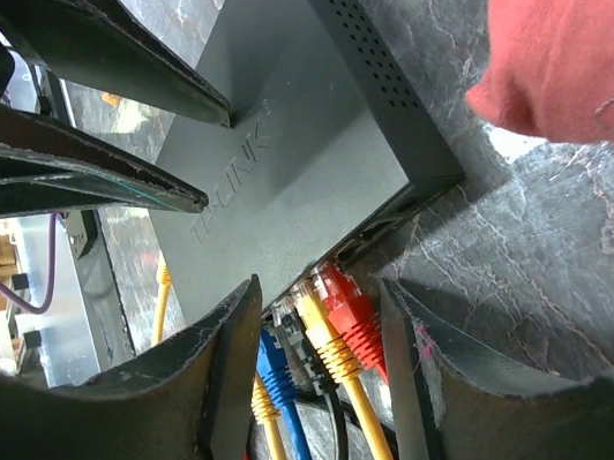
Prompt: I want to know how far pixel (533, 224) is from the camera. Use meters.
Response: 0.111 meters

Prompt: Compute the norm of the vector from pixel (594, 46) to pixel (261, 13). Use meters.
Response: 0.109 meters

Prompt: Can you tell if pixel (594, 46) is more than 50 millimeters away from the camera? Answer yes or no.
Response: yes

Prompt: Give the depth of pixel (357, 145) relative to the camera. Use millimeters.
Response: 121 millimeters

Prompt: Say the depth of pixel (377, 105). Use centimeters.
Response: 11.9 centimeters

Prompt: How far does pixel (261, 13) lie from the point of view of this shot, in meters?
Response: 0.146 meters

